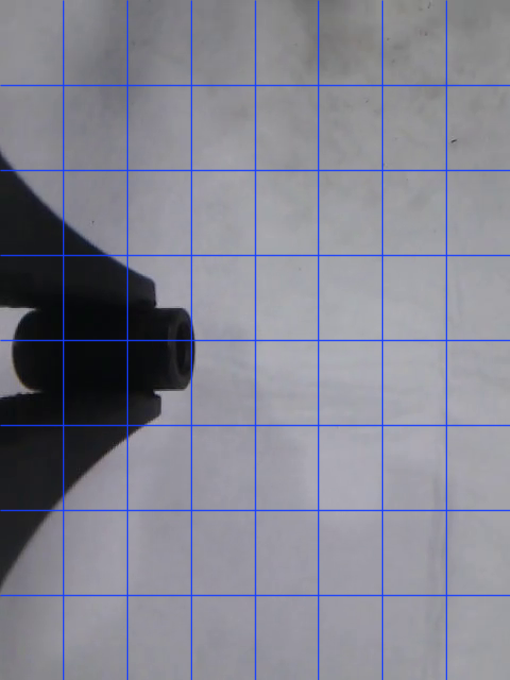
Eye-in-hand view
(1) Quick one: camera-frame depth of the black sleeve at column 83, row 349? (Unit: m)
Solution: About 0.102m from the camera.
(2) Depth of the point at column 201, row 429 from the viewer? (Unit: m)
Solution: That's 0.245m.
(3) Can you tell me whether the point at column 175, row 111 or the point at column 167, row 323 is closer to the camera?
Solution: The point at column 167, row 323, by the look of it.
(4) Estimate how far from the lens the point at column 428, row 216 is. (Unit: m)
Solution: I'd estimate 0.264m.
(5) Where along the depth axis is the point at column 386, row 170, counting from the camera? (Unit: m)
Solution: Estimated at 0.261m.
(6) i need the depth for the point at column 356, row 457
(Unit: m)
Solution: 0.256m.
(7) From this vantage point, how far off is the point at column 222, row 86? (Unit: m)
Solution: Its depth is about 0.251m.
